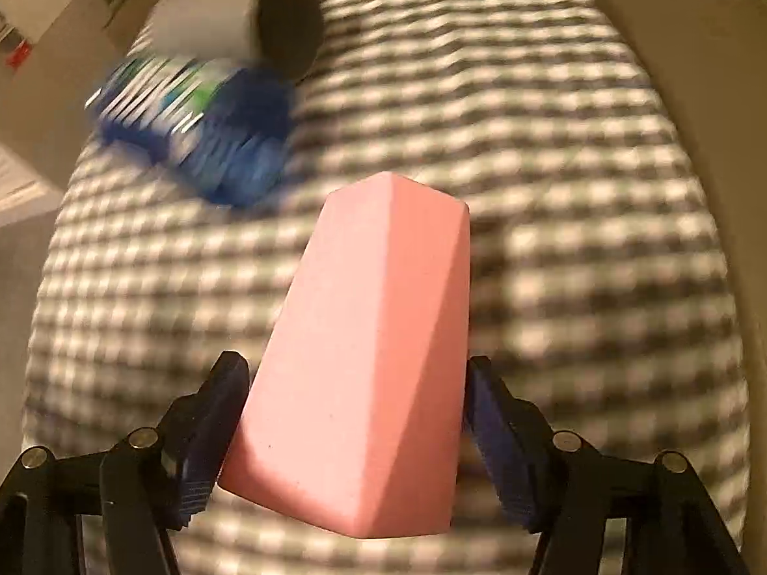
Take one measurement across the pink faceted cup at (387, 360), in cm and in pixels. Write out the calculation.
Real span ≈ 5.3 cm
Opposite edges: (275, 321), (463, 388)
Span in pixels = √((463 - 275)² + (388 - 321)²) = 200 px
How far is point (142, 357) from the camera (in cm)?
17.5
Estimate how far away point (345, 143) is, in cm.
19.1
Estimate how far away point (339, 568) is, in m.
0.12
